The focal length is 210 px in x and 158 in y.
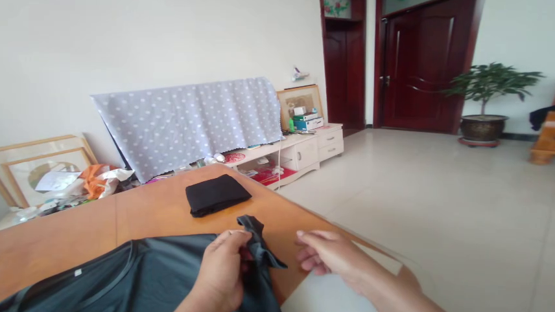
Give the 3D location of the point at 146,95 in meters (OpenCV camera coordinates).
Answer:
(-0.802, -0.495, 1.099)

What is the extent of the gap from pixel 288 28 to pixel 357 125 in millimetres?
2592

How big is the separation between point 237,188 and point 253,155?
0.966 meters

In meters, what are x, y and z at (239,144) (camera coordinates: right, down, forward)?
(-0.320, -0.129, 1.692)

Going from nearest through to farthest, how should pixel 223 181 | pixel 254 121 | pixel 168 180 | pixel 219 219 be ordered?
pixel 219 219, pixel 223 181, pixel 168 180, pixel 254 121

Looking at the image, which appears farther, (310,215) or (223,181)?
(223,181)

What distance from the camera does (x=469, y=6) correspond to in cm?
202.7

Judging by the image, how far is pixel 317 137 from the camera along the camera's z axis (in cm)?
212.3

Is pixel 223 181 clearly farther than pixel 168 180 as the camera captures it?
No

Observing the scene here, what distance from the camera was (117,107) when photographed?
1.021 metres

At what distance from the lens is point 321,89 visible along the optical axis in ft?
8.325

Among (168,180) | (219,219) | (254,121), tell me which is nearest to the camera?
(219,219)

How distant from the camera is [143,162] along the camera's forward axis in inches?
49.26

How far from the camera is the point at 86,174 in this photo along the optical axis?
1123 millimetres

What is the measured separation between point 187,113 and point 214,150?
44.0 cm

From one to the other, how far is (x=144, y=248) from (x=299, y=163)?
5.481 feet

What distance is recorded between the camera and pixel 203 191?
64.8 centimetres

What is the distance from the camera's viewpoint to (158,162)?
1.324 meters

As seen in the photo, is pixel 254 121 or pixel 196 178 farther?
pixel 254 121

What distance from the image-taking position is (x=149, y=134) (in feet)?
3.986

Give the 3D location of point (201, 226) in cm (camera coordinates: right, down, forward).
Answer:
(-20.0, 24.4, 54.8)

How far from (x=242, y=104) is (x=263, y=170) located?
86.1 centimetres

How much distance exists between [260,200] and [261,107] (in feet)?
4.189
